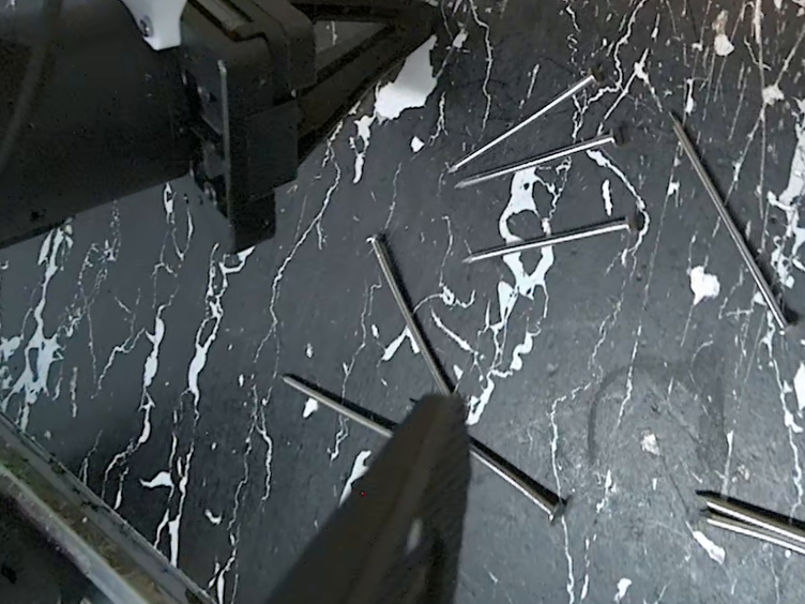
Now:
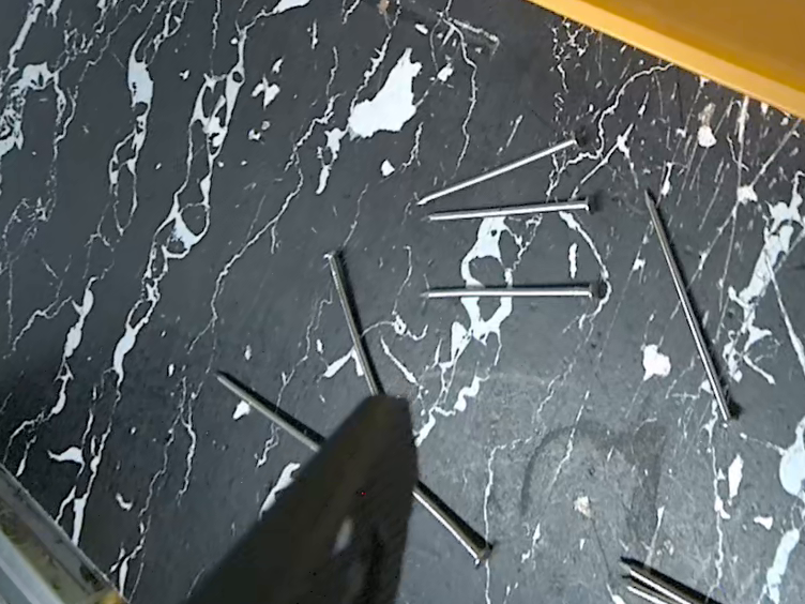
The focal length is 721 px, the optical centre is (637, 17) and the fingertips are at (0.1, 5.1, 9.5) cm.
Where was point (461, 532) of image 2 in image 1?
[533, 492]
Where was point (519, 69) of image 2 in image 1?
[529, 19]
